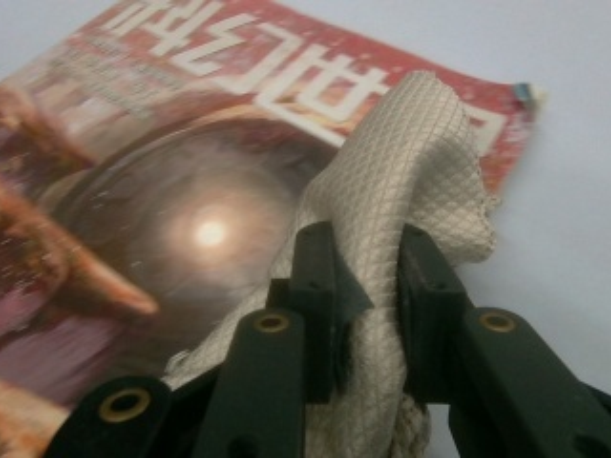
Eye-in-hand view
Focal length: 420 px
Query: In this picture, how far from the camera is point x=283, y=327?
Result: 6.5 centimeters
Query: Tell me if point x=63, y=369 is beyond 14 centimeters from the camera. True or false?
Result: False
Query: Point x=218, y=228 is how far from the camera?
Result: 12.8 centimeters
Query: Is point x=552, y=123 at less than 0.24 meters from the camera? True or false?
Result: True
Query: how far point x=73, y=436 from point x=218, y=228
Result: 8.2 centimeters
